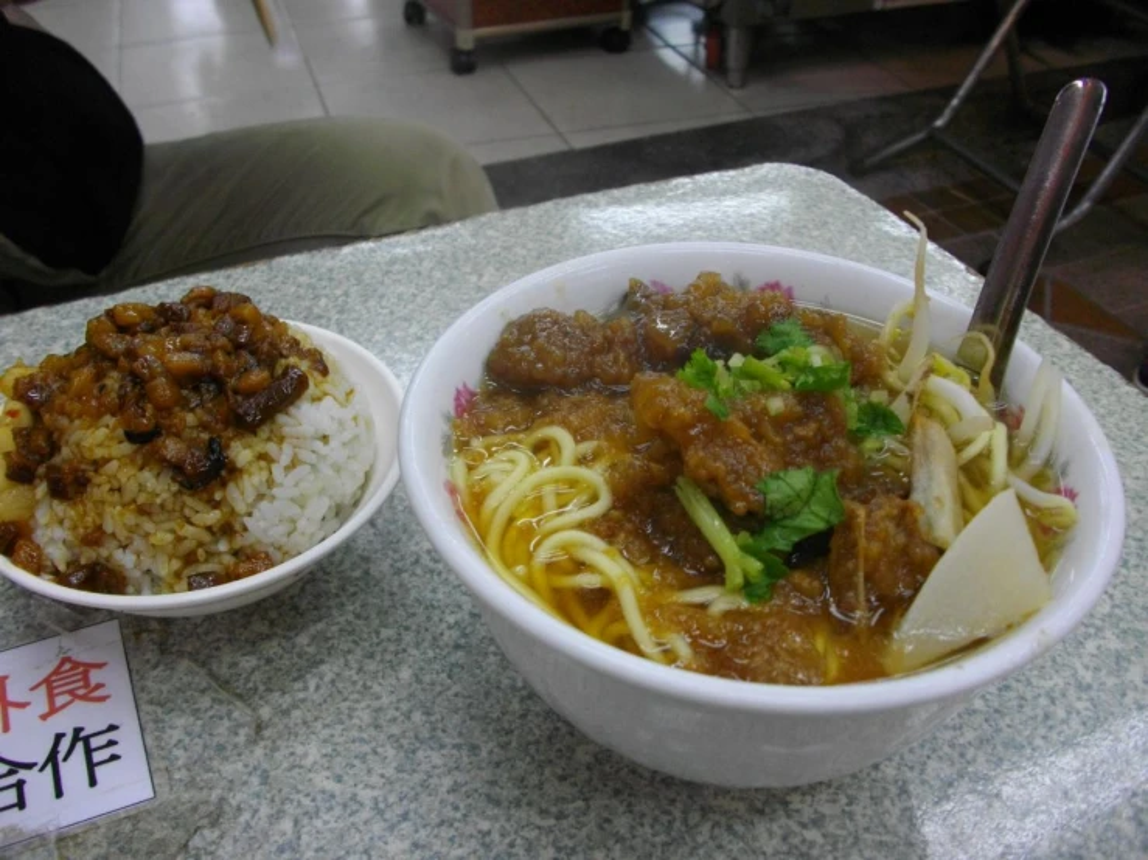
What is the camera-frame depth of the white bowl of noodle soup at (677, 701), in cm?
21.5
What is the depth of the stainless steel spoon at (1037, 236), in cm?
27.1
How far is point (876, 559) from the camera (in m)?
0.24
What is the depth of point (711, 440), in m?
0.25
